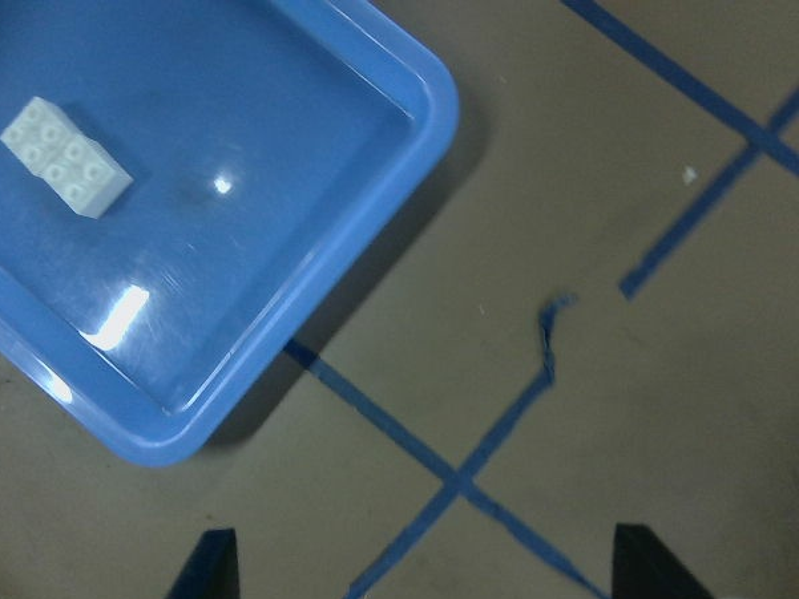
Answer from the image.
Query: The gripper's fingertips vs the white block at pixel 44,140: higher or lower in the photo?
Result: lower
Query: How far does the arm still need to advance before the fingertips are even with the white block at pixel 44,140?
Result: 19.6 centimetres
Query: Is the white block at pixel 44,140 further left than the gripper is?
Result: yes
